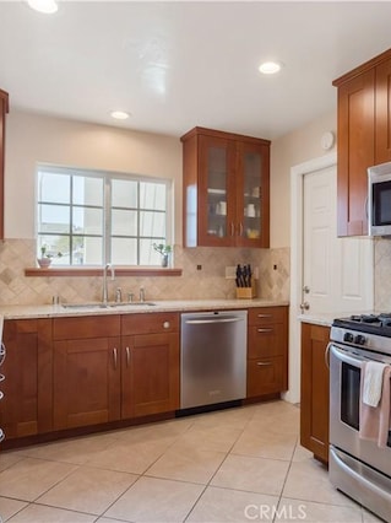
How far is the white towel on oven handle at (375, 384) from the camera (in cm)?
191.7
